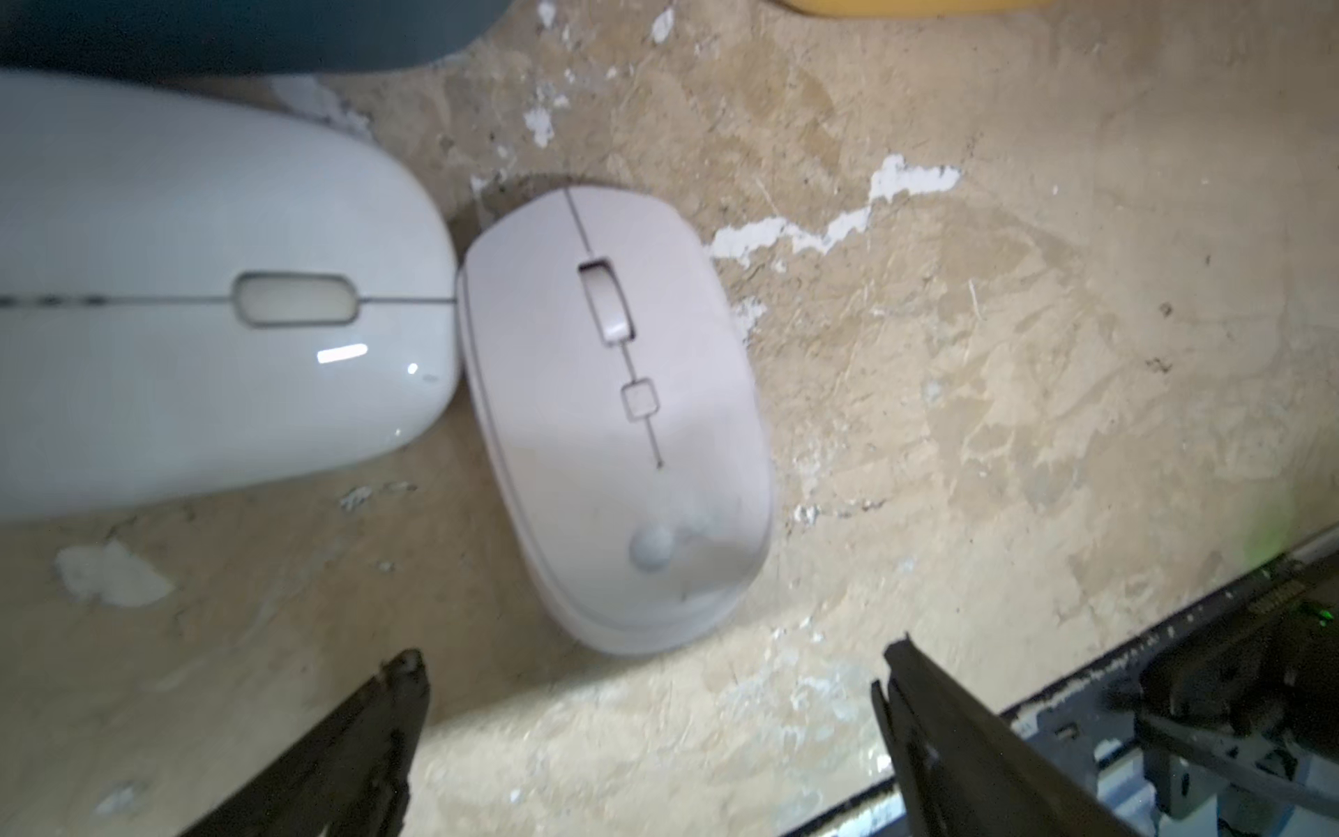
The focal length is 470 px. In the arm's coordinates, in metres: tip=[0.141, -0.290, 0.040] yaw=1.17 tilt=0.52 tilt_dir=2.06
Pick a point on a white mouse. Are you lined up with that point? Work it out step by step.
White mouse: pixel (607, 361)
Going straight down, the gripper lands at: (656, 659)
Offset right in the image: about -0.011 m
Offset up in the image: about 0.059 m
Image right, in the arm's axes = (cos(yaw), sin(yaw)) = (cos(1.17), sin(1.17)) = (0.390, 0.921)
Image up, in the arm's axes = (-sin(yaw), cos(yaw)) = (-0.921, 0.390)
Move = offset right * image right + offset up * image up = -0.011 * (0.390, 0.921) + 0.059 * (-0.921, 0.390) = (-0.059, 0.013) m
Goal = tip + move = (0.141, -0.290) + (-0.059, 0.013) = (0.082, -0.277) m
Length of the move = sqrt((-0.059)^2 + 0.013^2) = 0.060 m
Lined up (within 0.02 m)? 0.060 >= 0.02, so no
